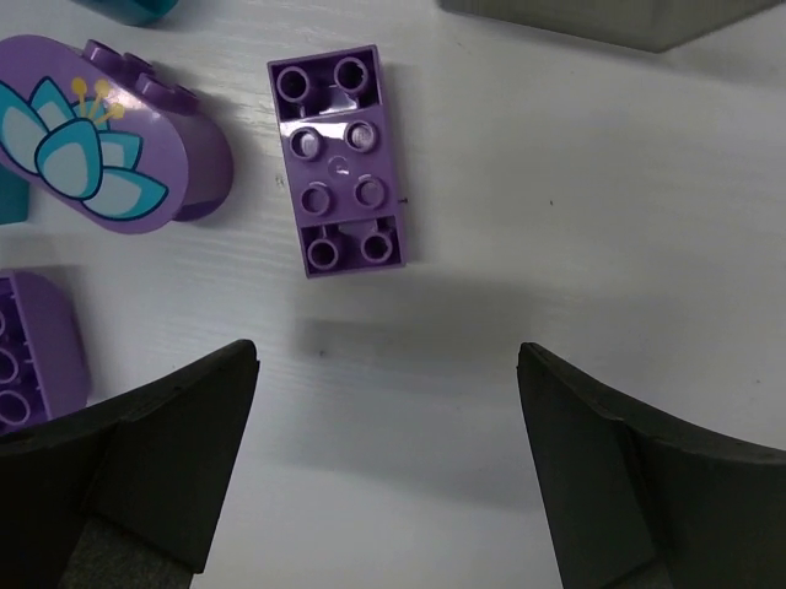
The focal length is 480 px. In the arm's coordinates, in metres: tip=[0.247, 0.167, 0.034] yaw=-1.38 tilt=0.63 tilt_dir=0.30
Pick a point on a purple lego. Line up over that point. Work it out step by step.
Purple lego: pixel (328, 95)
Spot straight below the gripper: (393, 328)
Offset right in the image ≈ -0.018 m
Offset up in the image ≈ 0.077 m
Image right, in the arm's axes = (cos(yaw), sin(yaw)) = (cos(-1.38), sin(-1.38)) = (0.190, -0.982)
Image up, in the arm's axes = (-sin(yaw), cos(yaw)) = (0.982, 0.190)
Move = offset right * image right + offset up * image up = -0.018 * (0.190, -0.982) + 0.077 * (0.982, 0.190) = (0.072, 0.032) m
Goal = tip + move = (0.247, 0.167) + (0.072, 0.032) = (0.319, 0.199) m
Length of the move = sqrt(0.072^2 + 0.032^2) = 0.079 m
Already lined up (within 0.02 m)? 0.079 >= 0.02, so no
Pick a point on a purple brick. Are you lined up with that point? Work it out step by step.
Purple brick: pixel (44, 377)
Spot straight below the gripper: (393, 328)
Offset right in the image ≈ -0.116 m
Offset up in the image ≈ -0.012 m
Image right, in the arm's axes = (cos(yaw), sin(yaw)) = (cos(-1.38), sin(-1.38)) = (0.190, -0.982)
Image up, in the arm's axes = (-sin(yaw), cos(yaw)) = (0.982, 0.190)
Move = offset right * image right + offset up * image up = -0.116 * (0.190, -0.982) + (-0.012) * (0.982, 0.190) = (-0.034, 0.112) m
Goal = tip + move = (0.247, 0.167) + (-0.034, 0.112) = (0.213, 0.279) m
Length of the move = sqrt((-0.034)^2 + 0.112^2) = 0.117 m
Lined up (within 0.02 m)? 0.117 >= 0.02, so no
